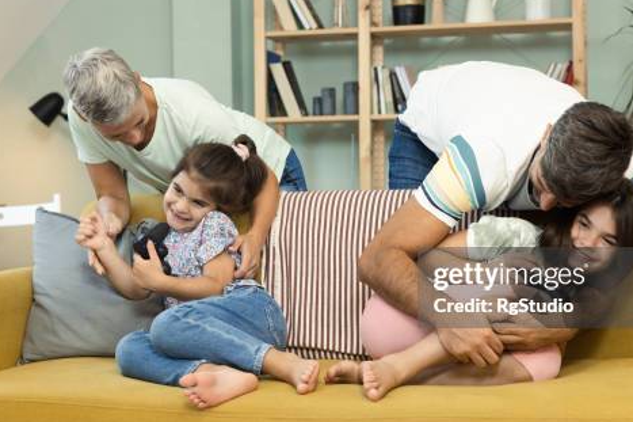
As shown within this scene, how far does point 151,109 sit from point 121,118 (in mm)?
190

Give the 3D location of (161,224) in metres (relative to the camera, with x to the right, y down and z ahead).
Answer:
(-0.37, 0.03, 2.50)

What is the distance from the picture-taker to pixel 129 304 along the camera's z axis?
2496 millimetres

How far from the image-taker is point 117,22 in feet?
17.3

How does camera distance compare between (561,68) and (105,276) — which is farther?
(561,68)

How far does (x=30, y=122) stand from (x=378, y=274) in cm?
361

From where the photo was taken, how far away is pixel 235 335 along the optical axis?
2140mm

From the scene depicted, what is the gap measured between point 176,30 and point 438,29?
1.29 metres

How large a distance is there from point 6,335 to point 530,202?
48.9 inches

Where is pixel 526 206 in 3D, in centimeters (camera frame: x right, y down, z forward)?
(45, -1, 220)

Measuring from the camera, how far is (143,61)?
523cm

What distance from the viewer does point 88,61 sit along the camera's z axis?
2.25m

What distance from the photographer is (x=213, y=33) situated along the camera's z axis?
4.97m

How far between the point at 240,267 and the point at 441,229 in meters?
0.56

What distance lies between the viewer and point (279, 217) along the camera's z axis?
258cm

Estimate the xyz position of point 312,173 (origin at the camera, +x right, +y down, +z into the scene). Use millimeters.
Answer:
(-20, -190, 5176)

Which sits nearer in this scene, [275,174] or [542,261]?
[542,261]

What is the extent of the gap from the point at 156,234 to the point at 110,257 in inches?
4.8

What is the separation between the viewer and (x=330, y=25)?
5049mm

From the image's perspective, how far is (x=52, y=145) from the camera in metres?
5.30

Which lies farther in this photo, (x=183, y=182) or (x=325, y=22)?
(x=325, y=22)

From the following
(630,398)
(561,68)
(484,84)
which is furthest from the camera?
(561,68)

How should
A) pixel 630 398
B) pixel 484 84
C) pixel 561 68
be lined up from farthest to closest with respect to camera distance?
pixel 561 68, pixel 484 84, pixel 630 398
